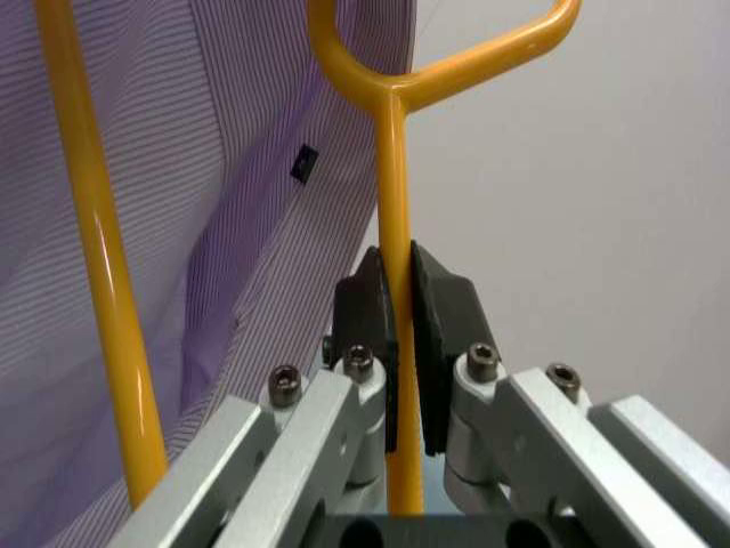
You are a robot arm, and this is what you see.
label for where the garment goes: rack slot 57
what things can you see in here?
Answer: there's a silver and black gripper, shiny yellow-orange rods, striped purple and white fabric with a small dark patch on it, and a plain pale surface behind.
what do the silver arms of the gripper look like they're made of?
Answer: metal, maybe aluminum
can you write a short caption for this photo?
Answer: a gripper closes around a glossy yellow-orange rod beside some striped purple fabric.
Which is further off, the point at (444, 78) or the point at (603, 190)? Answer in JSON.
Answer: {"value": "point at (603, 190)"}
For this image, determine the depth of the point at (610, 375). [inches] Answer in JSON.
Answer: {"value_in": 23.2}
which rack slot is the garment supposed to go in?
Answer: it should go in rack slot 57.
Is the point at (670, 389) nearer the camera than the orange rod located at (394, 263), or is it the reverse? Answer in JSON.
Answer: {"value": "orange rod located at (394, 263)"}
